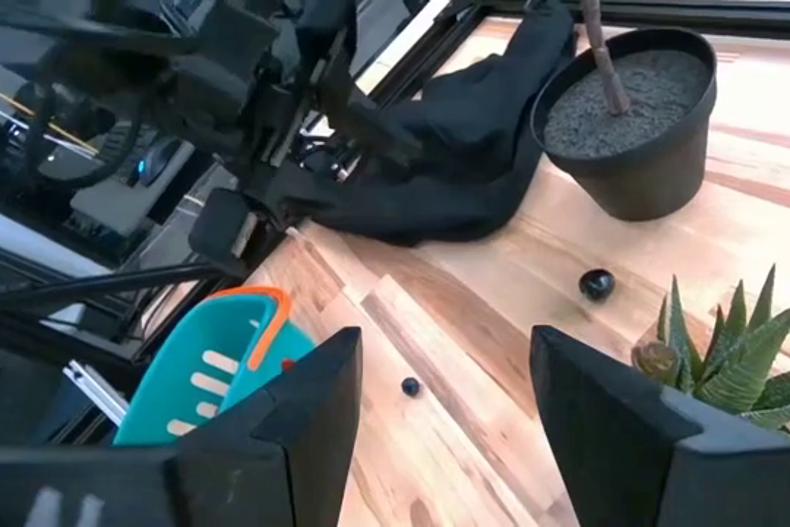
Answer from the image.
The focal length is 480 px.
Input: Relative position in the image: is the black cloth at (448,198) right or left of the small dark round fruit at (597,280)?
Output: left
Input: would the gripper's fingertips end up beyond the small dark round fruit at (597,280) after going 300 millimetres forward? Write 1 for yes and 0 for no.
Output: 1
Input: Up or down in the image: which way must the black cloth at (448,198) move to reach the small dark round fruit at (597,280)?
Output: down
